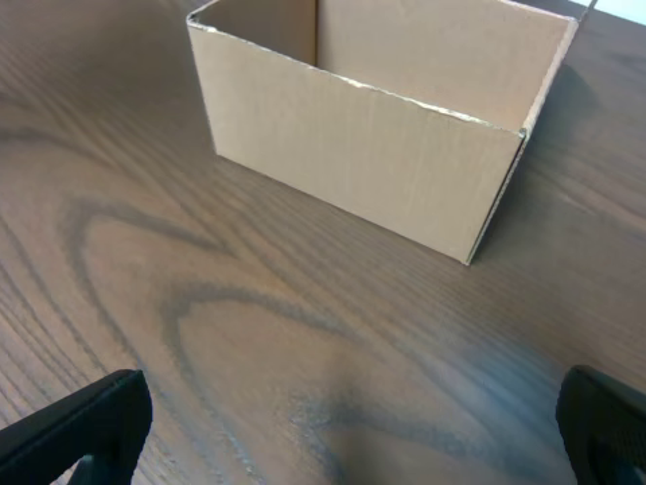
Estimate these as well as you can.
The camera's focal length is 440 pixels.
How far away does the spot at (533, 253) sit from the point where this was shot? 26.9 centimeters.
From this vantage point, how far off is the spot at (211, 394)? 21.3 centimeters.
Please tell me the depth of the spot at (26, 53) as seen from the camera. 39.9 centimeters.
